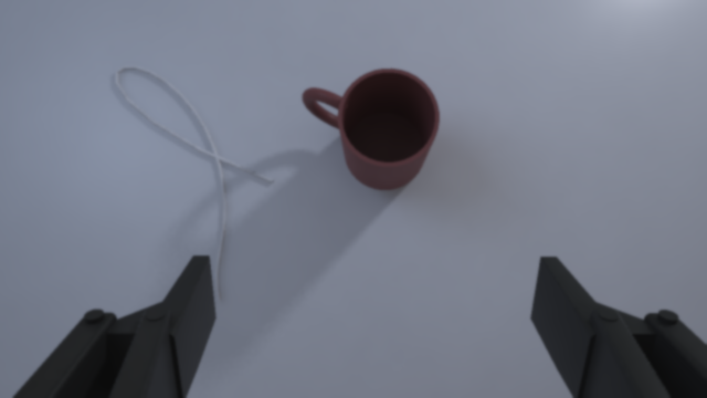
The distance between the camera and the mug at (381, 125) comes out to 0.483 m.
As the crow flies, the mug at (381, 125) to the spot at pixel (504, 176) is 0.114 m.
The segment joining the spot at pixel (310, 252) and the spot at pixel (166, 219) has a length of 0.129 m.
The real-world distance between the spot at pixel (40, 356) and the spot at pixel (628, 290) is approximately 0.493 m.
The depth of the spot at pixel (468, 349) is 0.456 m.
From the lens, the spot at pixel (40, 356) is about 0.465 m away.
